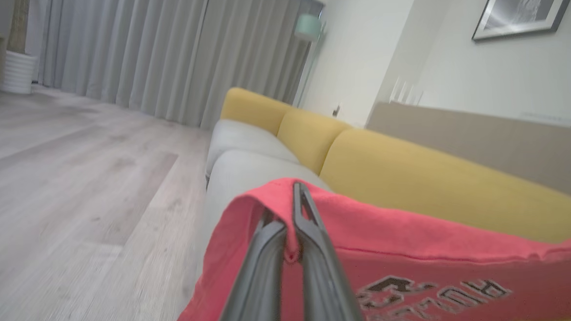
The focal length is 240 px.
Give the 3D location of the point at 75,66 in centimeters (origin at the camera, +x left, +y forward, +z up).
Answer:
(238.7, 270.8, 108.0)

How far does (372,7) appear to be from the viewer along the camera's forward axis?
2.07m

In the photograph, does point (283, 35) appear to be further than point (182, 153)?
Yes

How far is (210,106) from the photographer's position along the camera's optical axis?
3.19m

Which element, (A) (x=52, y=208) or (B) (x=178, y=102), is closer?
(A) (x=52, y=208)

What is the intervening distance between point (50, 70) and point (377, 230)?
3786 millimetres

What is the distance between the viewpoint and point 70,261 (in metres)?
0.70

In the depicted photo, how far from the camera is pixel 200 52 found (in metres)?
3.01

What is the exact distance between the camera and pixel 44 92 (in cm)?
242.0

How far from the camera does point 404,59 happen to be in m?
1.65

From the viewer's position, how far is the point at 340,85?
2.23 m

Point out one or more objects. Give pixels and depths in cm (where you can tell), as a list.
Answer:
- yellow back cushions [415, 180]: 81.5 cm
- red garment [415, 248]

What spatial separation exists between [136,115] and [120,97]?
15.29 inches

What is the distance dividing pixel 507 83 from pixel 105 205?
1.97 meters

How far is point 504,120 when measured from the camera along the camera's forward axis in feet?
2.89

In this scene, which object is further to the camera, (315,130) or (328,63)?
(328,63)

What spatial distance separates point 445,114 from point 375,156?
431 millimetres

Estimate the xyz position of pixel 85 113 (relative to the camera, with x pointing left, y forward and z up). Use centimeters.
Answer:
(185.6, 221.2, 43.9)
